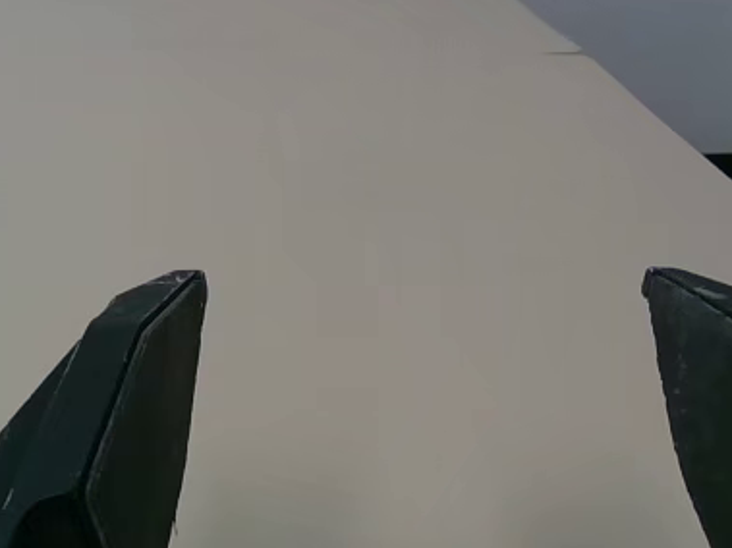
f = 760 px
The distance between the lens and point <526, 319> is 27.0 centimetres.
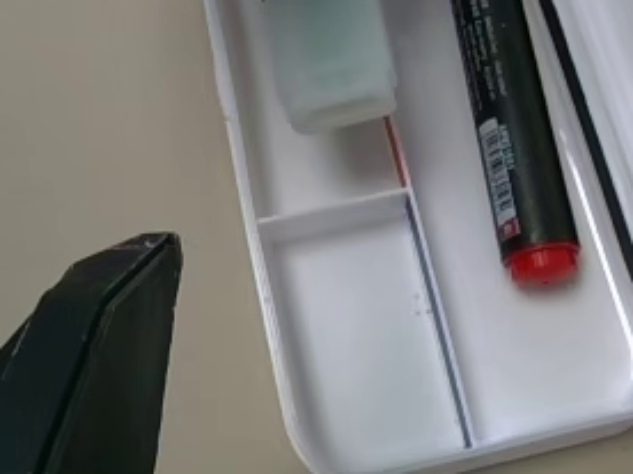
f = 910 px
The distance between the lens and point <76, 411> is 8.9 centimetres.
